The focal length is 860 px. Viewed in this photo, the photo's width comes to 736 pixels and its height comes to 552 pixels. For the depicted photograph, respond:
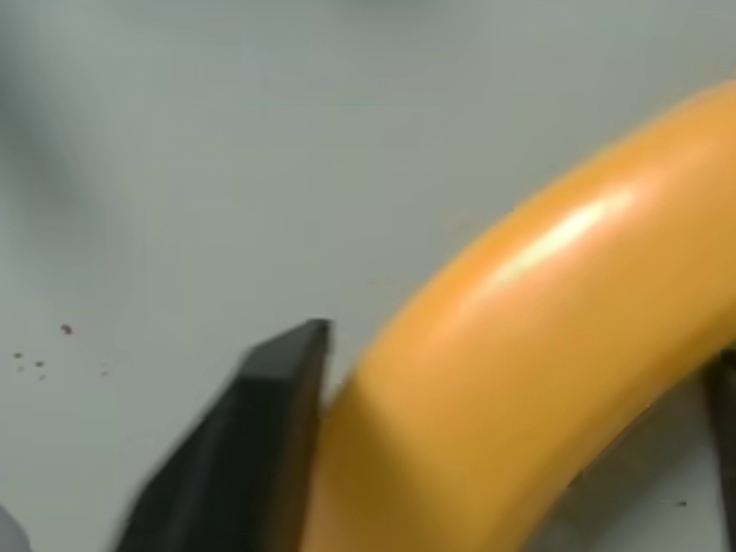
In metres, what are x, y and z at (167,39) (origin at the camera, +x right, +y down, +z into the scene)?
(-0.038, -0.045, 0.168)

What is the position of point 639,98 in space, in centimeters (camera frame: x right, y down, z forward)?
(4.2, -2.8, 13.0)

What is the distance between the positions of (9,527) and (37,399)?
2.6cm

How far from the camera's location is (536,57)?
0.450 ft

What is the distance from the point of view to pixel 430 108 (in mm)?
144

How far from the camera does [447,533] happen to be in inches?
4.23

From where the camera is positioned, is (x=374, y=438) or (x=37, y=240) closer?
(x=374, y=438)

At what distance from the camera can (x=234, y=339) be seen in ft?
0.517

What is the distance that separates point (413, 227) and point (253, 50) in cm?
4.6

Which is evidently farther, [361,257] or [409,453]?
[361,257]

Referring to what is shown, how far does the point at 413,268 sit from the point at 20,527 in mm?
97

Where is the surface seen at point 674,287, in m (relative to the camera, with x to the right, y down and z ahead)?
(0.036, 0.001, 0.097)

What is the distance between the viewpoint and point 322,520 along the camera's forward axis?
0.112m

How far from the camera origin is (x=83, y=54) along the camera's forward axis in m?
0.177

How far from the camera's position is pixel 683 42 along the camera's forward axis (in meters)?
0.128

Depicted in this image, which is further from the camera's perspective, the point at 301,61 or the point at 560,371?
the point at 301,61

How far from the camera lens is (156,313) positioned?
0.165 metres

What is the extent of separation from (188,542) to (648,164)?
0.065 metres

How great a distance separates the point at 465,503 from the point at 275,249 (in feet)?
0.216

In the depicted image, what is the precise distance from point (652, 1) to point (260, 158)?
0.072 metres

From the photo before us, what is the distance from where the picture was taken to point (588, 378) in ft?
0.329
